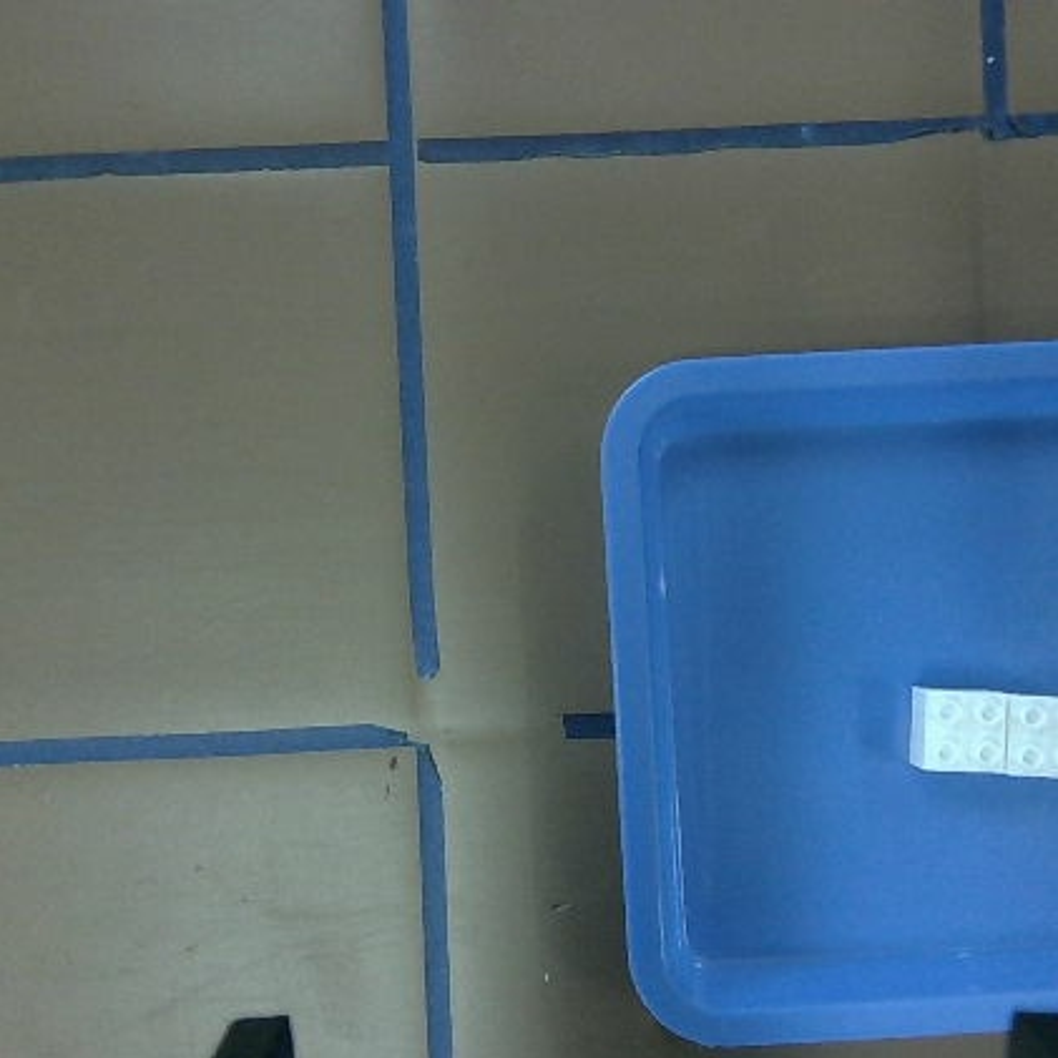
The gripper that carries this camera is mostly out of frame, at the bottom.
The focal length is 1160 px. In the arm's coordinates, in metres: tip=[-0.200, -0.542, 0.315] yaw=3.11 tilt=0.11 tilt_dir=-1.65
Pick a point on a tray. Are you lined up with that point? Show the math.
Tray: pixel (624, 730)
Spot straight below the gripper: (594, 750)
Offset right in the picture: about 0.011 m
Offset up in the picture: about 0.011 m
Picture right, in the arm's axes = (cos(yaw), sin(yaw)) = (cos(3.11), sin(3.11)) = (-1.000, 0.032)
Picture up, in the arm's axes = (-sin(yaw), cos(yaw)) = (-0.032, -1.000)
Move = offset right * picture right + offset up * picture up = 0.011 * (-1.000, 0.032) + 0.011 * (-0.032, -1.000) = (-0.011, -0.011) m
New position = tip + move = (-0.200, -0.542) + (-0.011, -0.011) = (-0.211, -0.553) m
Distance to move = sqrt((-0.011)^2 + (-0.011)^2) = 0.016 m
Lined up (within 0.02 m)? 0.016 < 0.02, so yes
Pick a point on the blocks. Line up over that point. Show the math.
Blocks: pixel (1001, 730)
Spot straight below the gripper: (594, 750)
Offset right in the picture: about 0.161 m
Offset up in the picture: about 0.009 m
Picture right, in the arm's axes = (cos(yaw), sin(yaw)) = (cos(3.11), sin(3.11)) = (-1.000, 0.032)
Picture up, in the arm's axes = (-sin(yaw), cos(yaw)) = (-0.032, -1.000)
Move = offset right * picture right + offset up * picture up = 0.161 * (-1.000, 0.032) + 0.009 * (-0.032, -1.000) = (-0.161, -0.004) m
New position = tip + move = (-0.200, -0.542) + (-0.161, -0.004) = (-0.361, -0.546) m
Distance to move = sqrt((-0.161)^2 + (-0.004)^2) = 0.161 m
Lined up to begin with (within 0.02 m)? 0.161 >= 0.02, so no
